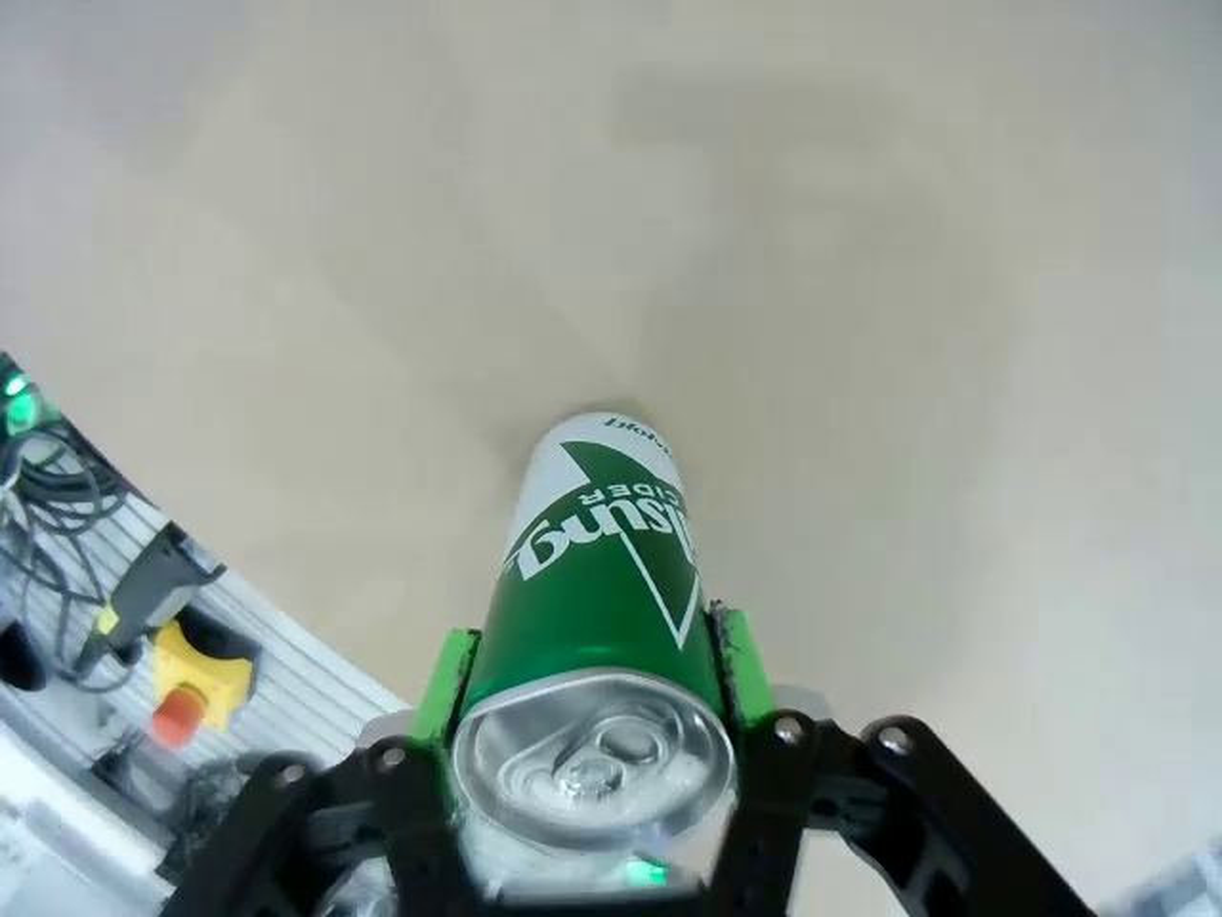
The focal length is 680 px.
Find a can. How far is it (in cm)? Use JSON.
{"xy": [592, 744], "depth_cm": 10.8}
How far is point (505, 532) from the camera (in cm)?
26.6
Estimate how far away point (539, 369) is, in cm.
23.5
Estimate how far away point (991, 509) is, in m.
0.245
